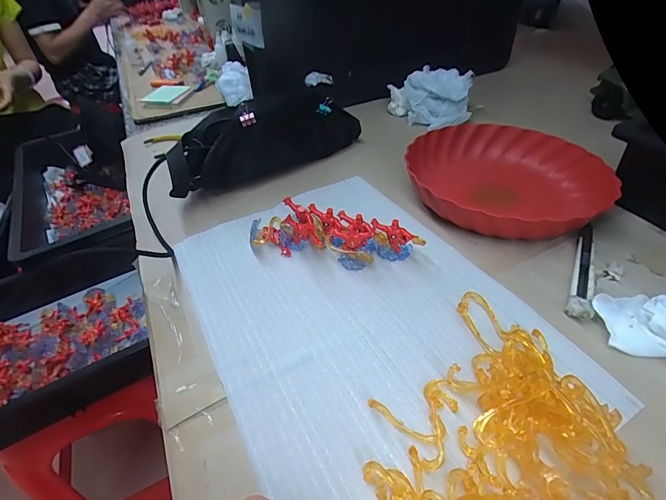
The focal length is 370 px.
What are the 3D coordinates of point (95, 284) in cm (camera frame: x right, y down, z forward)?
(-47.5, 6.9, 73.1)

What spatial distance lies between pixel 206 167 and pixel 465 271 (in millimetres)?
344

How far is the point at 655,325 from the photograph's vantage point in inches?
12.38

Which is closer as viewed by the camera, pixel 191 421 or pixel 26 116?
pixel 191 421

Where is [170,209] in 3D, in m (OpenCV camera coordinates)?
(-0.220, -0.055, 0.494)

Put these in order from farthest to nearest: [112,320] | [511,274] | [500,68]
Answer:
[500,68]
[112,320]
[511,274]

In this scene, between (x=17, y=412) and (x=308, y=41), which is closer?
(x=17, y=412)

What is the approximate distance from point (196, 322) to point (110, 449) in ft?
3.106

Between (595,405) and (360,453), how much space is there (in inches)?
6.63

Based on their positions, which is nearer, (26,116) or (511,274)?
(511,274)

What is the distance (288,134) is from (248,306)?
0.952 feet

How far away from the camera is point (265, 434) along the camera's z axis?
27.8 centimetres

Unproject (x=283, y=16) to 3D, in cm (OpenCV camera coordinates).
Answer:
(-7.7, -36.3, 56.9)

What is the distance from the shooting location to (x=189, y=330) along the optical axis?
1.169 ft

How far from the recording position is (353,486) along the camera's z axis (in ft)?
0.818

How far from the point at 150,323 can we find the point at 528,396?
13.51 inches

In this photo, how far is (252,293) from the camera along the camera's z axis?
1.274 feet

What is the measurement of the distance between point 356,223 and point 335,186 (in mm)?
146

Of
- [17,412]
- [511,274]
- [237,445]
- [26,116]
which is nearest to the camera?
[237,445]

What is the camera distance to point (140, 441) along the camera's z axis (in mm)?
1037

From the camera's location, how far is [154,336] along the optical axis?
358 mm

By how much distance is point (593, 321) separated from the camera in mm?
334

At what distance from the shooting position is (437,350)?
12.62 inches
